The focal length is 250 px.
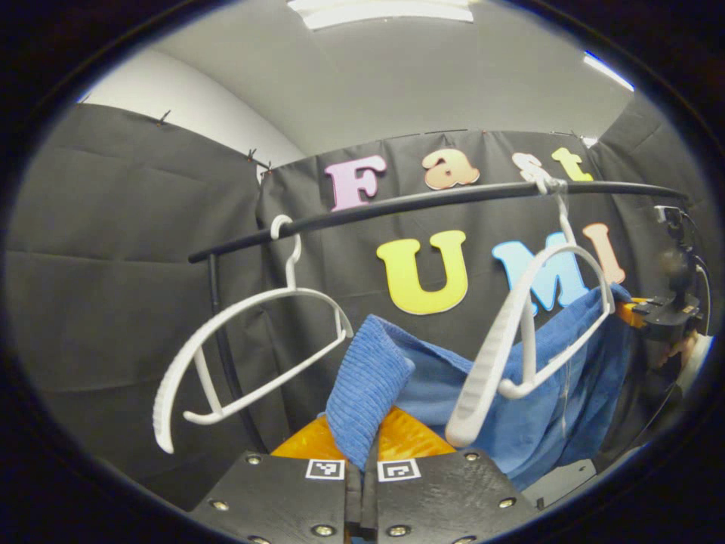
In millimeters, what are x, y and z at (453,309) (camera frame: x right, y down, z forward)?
(299, 138, 745)

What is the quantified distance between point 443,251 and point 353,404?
78.3 centimetres

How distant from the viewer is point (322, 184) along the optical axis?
3.413 ft

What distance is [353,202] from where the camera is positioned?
0.971 metres

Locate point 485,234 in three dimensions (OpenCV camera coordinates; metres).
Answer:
(0.437, -0.152, 0.773)

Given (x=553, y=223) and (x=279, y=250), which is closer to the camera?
(x=553, y=223)

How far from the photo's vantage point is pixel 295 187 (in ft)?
3.501

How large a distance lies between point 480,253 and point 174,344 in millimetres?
1058

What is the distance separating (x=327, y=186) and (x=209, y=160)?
1.980 ft

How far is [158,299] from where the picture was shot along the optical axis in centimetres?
53.2

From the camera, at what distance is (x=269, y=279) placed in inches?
38.18

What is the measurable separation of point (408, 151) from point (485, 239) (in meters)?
0.599

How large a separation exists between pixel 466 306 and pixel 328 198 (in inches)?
29.47

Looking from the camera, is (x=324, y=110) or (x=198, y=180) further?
(x=324, y=110)

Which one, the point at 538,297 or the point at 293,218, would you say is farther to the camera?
the point at 293,218

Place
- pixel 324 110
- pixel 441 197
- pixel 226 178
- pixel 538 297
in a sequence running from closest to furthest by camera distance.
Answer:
pixel 441 197 < pixel 538 297 < pixel 226 178 < pixel 324 110

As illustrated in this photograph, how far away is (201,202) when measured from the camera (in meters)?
0.774

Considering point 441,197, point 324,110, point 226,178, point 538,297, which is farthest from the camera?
point 324,110

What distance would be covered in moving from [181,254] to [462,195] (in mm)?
836

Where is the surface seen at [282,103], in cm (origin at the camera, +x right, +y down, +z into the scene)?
(-72.4, -179.2, 162.7)

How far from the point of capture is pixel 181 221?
2.208 ft

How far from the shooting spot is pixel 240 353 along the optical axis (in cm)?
76.4

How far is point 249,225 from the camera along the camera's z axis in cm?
99.9
